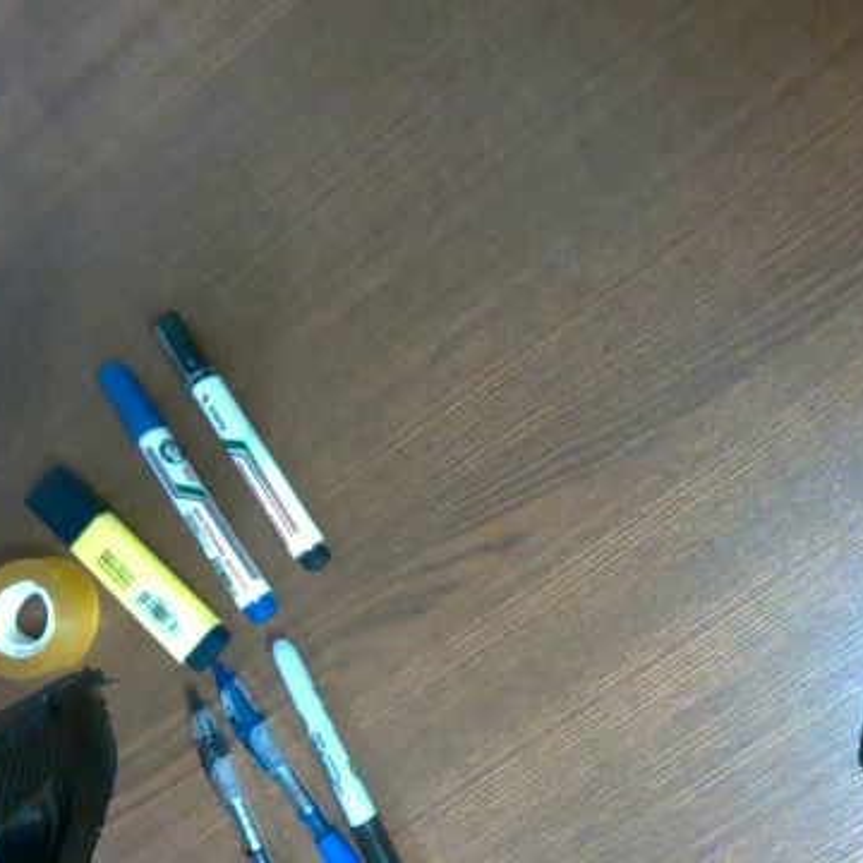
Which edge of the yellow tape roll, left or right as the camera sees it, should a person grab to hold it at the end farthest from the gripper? left
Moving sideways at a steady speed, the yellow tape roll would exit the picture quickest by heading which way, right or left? left
